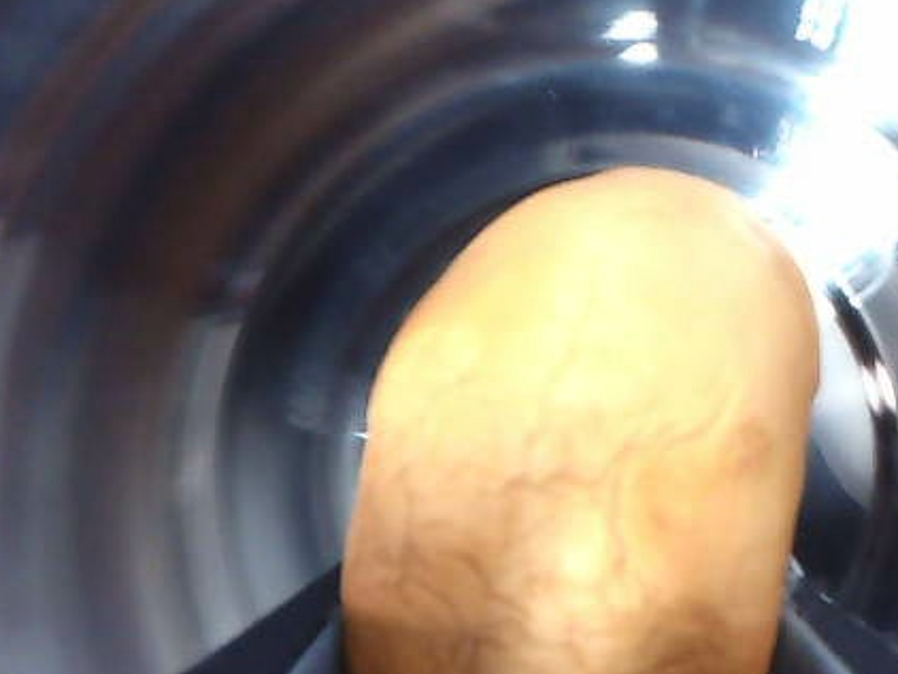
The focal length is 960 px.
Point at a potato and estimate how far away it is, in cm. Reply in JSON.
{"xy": [577, 526], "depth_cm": 9.8}
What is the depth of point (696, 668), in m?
0.100
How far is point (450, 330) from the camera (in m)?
0.109
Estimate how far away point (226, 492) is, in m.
0.205
